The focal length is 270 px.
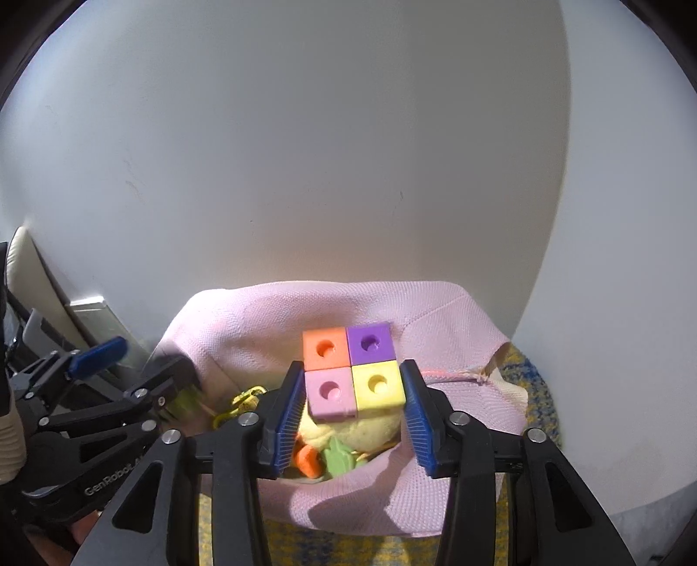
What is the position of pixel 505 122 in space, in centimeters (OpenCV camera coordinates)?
(16.1, -18.5, 20.0)

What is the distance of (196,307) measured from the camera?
0.853 feet

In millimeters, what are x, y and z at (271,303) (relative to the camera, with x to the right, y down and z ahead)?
(-77, 4, 253)

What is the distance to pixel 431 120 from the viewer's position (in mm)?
216

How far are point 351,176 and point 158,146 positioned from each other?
0.259 metres

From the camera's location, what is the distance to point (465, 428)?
0.070 meters

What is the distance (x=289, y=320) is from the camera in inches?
10.03

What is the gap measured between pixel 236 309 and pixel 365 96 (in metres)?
0.251

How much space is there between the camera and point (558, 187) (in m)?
0.234

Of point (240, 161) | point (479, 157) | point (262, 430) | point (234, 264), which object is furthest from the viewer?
point (234, 264)

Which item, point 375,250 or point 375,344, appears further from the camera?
point 375,250

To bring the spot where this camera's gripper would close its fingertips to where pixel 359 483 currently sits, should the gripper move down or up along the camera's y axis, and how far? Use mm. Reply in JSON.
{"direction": "down", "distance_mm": 75}

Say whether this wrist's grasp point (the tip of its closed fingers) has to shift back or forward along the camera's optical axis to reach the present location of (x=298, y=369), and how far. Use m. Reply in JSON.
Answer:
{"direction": "back", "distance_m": 0.021}

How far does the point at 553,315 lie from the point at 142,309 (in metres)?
0.767

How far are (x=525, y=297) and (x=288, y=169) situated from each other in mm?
382

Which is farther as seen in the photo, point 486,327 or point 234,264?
point 234,264

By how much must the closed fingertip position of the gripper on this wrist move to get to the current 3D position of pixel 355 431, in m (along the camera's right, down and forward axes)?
(0.002, 0.066, 0.061)

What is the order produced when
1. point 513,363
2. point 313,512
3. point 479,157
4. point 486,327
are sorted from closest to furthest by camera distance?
point 313,512 < point 486,327 < point 479,157 < point 513,363

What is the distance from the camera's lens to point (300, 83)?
0.653 feet

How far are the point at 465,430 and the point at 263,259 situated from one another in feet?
1.113

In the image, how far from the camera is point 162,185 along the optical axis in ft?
0.907

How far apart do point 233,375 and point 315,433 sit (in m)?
0.103

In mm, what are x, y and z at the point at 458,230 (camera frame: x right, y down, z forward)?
(130, -83, 301)

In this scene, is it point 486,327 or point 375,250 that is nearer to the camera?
point 486,327

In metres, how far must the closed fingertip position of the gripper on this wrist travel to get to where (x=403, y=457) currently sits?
0.071

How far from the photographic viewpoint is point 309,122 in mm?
229

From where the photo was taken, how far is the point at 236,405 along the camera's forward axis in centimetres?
24.5
